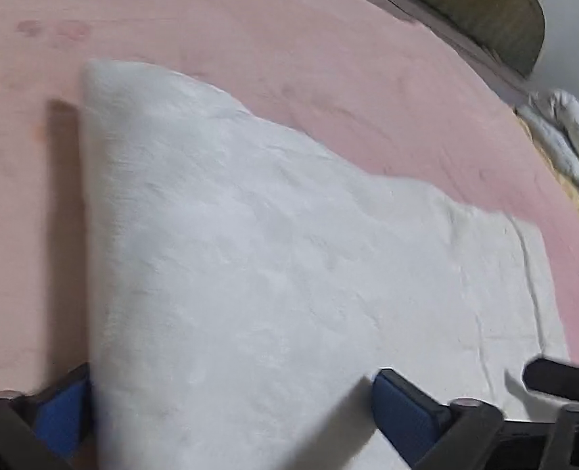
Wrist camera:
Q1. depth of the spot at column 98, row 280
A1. Roughly 5.2 inches from the viewpoint.

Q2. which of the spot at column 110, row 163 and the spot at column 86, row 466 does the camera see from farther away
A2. The spot at column 110, row 163 is farther.

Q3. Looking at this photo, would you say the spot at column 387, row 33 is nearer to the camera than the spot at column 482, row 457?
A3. no

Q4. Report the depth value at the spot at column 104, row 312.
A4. 5.0 inches.

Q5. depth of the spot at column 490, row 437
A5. Estimated at 3.4 inches.

